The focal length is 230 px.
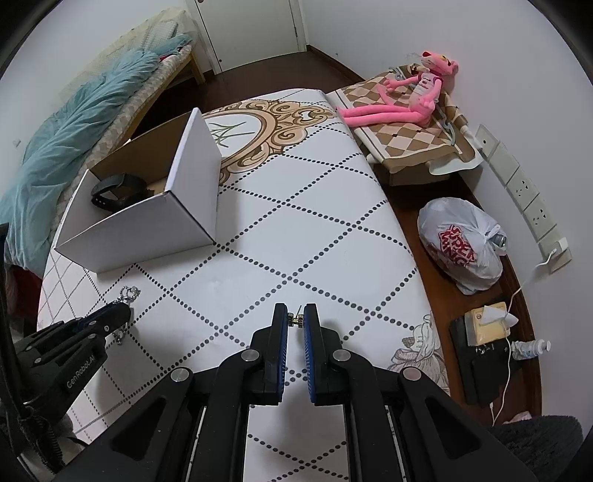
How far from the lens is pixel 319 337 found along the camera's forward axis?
0.281 ft

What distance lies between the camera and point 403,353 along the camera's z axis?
12.7cm

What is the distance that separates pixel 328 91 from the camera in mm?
1099

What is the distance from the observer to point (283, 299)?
0.157 metres

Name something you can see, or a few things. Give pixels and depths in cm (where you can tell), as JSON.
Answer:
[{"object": "white plastic bag", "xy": [461, 243], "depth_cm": 41.0}, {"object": "small earring", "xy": [295, 319]}]

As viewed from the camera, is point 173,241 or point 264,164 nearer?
point 173,241

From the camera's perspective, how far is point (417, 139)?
20.13 inches

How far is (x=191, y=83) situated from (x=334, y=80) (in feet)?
4.841

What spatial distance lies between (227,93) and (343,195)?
1652mm

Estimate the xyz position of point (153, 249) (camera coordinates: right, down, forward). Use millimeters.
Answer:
(-127, -2, 178)

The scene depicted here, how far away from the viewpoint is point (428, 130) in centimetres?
53.8

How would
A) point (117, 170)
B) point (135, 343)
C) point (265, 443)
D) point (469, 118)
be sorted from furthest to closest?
point (469, 118)
point (117, 170)
point (135, 343)
point (265, 443)

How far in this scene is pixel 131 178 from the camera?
0.673 feet

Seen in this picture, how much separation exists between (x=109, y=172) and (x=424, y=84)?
31.08 inches

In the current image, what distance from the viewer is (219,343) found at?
5.85 inches

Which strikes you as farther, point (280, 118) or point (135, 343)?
point (280, 118)

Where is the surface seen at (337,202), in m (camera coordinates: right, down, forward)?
(0.035, -0.041, 0.185)

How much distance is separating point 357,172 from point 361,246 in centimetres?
7.6
